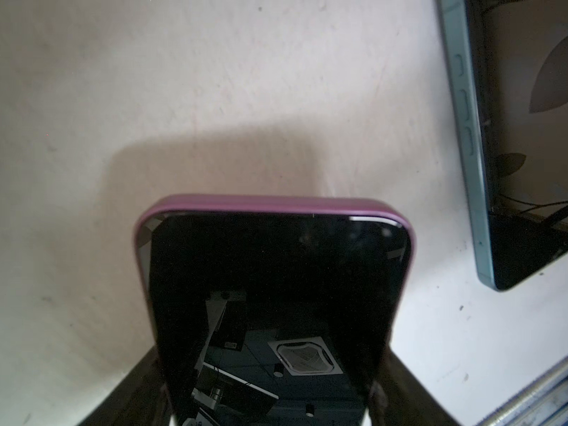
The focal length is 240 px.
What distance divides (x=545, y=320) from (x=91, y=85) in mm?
266

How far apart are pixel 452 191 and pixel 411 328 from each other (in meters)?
0.069

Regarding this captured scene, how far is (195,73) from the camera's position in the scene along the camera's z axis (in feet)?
0.238

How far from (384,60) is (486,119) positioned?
48 mm

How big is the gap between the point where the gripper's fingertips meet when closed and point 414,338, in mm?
88

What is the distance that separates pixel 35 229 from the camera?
7.2cm

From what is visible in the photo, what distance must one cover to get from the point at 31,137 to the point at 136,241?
4.7cm

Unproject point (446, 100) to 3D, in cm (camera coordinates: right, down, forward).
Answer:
(6.6, -4.3, 10.0)

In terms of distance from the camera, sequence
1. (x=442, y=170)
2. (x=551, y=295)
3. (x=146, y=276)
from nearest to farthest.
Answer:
(x=146, y=276)
(x=442, y=170)
(x=551, y=295)

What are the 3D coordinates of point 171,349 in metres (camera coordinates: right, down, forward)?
(-0.035, 0.039, 0.071)

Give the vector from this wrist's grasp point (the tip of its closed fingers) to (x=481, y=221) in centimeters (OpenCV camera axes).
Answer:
(9.9, -4.7, 2.3)

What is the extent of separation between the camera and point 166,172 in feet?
0.255

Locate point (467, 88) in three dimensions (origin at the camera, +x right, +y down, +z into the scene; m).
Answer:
(0.069, -0.044, 0.094)

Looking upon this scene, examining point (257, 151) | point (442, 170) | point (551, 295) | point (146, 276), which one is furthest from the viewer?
point (551, 295)

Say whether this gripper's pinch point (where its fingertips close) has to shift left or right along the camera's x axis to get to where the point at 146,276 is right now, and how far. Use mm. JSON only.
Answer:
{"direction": "left", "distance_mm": 31}

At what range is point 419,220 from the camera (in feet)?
0.371

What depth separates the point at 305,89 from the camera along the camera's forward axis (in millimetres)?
83

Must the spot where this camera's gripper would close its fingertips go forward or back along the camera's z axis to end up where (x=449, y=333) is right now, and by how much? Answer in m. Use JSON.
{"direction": "forward", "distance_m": 0.047}

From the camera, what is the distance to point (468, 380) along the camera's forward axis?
0.158 m

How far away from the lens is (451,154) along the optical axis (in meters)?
0.109

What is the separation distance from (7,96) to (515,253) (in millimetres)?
212

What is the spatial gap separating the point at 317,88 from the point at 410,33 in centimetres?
4.0

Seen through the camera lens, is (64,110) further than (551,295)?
No

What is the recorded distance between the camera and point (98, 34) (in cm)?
6.4

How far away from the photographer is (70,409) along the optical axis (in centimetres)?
9.0

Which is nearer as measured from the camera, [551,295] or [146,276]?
[146,276]
